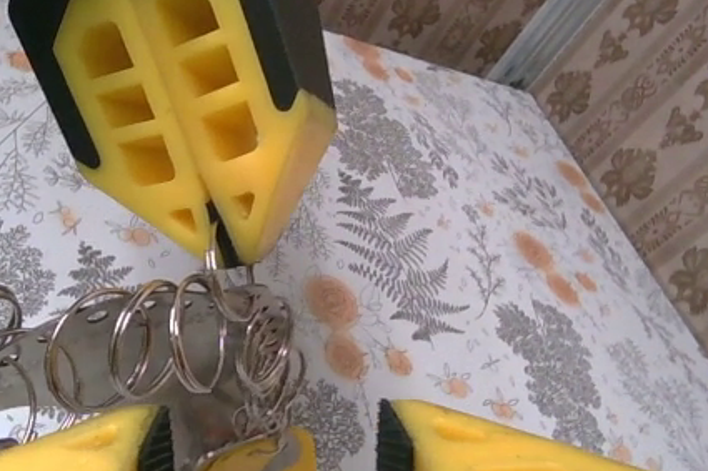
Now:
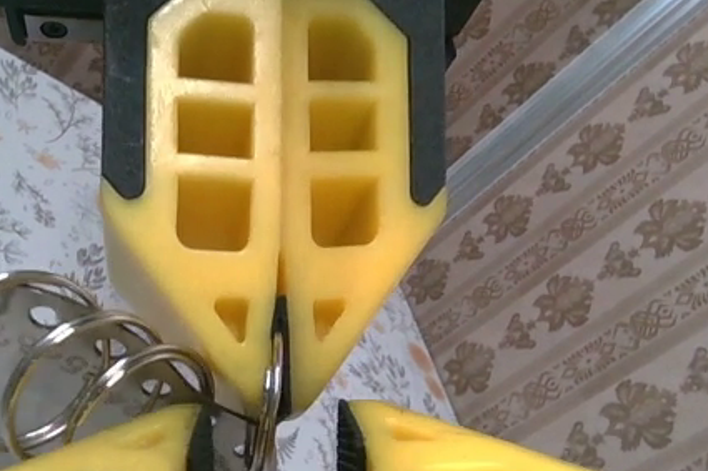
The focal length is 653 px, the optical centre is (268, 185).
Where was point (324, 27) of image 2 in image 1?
moved
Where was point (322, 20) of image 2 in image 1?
moved
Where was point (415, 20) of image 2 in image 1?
moved
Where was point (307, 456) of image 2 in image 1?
[461, 284]
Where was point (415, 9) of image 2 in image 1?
moved
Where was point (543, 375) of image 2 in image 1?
out of view
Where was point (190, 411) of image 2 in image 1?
on the gripper
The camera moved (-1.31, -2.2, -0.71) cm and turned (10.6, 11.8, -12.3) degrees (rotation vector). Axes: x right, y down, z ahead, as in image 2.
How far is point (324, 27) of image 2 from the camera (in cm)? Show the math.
In image 1: it moved, so can't triangulate
Depth ≈ 9.8 cm
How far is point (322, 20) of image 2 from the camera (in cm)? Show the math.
In image 1: it moved, so can't triangulate
Depth ≈ 9.7 cm
